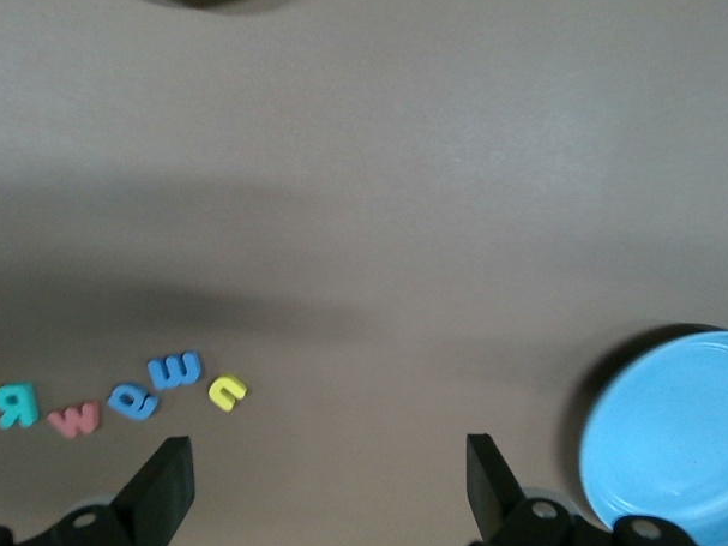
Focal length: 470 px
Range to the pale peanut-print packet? no pale peanut-print packet visible
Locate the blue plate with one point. (677, 445)
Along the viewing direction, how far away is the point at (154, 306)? 34.8 centimeters
